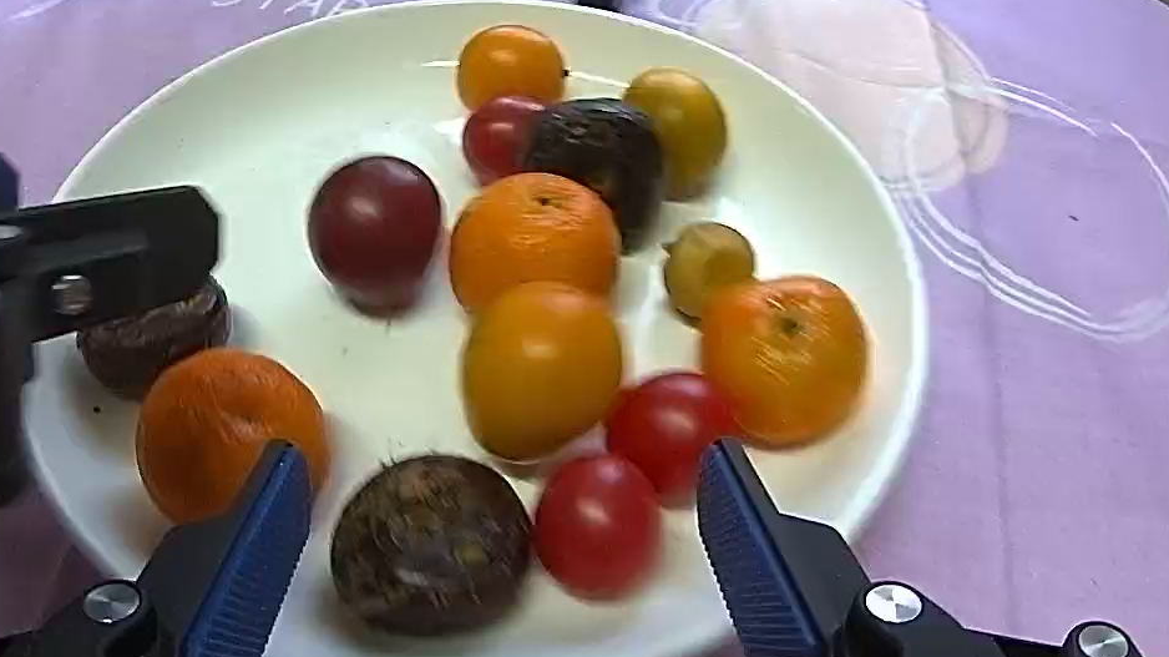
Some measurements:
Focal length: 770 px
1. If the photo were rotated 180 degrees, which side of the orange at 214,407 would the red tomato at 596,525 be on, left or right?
left
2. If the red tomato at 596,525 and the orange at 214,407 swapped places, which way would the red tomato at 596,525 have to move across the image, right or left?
left
